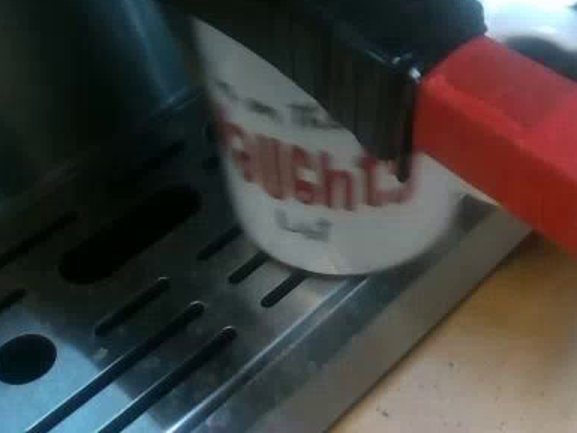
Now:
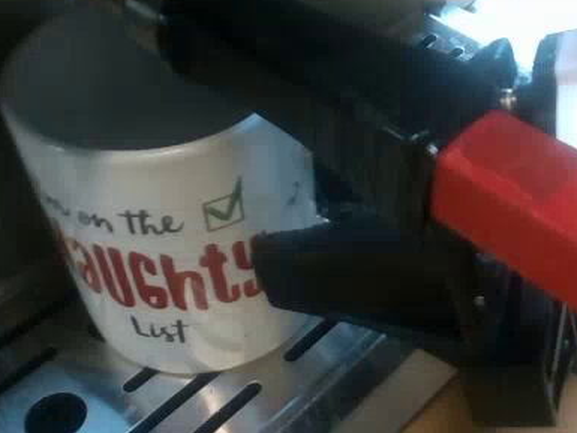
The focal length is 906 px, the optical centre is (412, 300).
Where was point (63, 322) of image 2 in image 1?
[33, 264]
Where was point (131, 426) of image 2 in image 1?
[100, 370]
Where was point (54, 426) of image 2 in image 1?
[24, 366]
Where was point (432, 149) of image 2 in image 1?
[414, 73]
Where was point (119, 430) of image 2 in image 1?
[88, 374]
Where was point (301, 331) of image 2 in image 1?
[279, 277]
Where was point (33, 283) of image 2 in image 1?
[2, 223]
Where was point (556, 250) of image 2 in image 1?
[542, 181]
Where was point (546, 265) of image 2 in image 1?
[531, 197]
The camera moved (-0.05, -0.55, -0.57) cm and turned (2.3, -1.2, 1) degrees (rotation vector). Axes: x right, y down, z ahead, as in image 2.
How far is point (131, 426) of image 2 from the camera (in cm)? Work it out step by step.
In image 1: (100, 370)
Lens distortion: small
With the camera's turn undone = (100, 370) rotated by (-2.3, 1.2, -1) degrees = (121, 411)
Shift in y = 411 - 426 = -15 px
Pixels from centre = 411 - 300 = 111 px
Depth = (focal length * move down - pixels from centre * move ahead) / shift = (906 * (-0.55) - 111 * (-0.57)) / (-15) = (-498.3 - (-63.27)) / (-15) = -435.03 / (-15) = 29.0 cm
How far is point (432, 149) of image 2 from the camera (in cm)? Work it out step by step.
In image 1: (414, 73)
Lens distortion: small
With the camera's turn undone = (414, 73) rotated by (-2.3, 1.2, -1) degrees = (429, 111)
Shift in y = 111 - 149 = -38 px
Pixels from centre = 111 - 300 = -189 px
Depth = (focal length * move down - pixels from centre * move ahead) / shift = (906 * (-0.55) - (-189) * (-0.57)) / (-38) = (-498.3 - 107.73) / (-38) = -606.03 / (-38) = 15.9 cm
